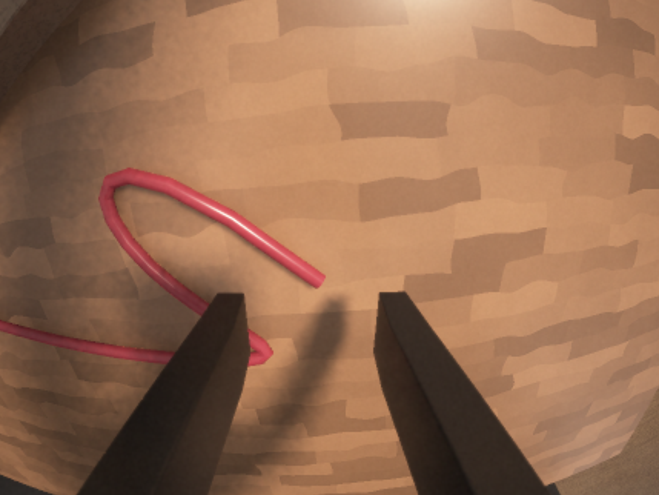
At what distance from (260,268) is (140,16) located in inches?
3.76

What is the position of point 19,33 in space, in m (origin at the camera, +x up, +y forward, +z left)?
(0.067, 0.071, 0.098)

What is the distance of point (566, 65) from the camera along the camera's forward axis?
0.101m

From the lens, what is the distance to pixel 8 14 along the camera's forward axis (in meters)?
0.062

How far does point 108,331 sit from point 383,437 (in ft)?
0.446

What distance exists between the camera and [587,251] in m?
0.129

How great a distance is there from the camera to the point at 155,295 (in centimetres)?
12.8

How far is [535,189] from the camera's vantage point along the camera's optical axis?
0.118m

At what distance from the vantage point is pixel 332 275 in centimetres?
12.7

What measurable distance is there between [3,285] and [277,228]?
13.9 centimetres

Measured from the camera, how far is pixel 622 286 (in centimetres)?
13.8

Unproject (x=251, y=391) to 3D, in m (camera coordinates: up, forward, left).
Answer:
(-0.062, 0.147, 0.033)

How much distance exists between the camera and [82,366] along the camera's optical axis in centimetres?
14.2

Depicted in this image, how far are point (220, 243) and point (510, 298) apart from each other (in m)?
0.113

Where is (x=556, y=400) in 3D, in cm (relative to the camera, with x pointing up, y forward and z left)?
(-8.5, 16.3, -12.6)

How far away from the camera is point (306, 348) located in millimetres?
138
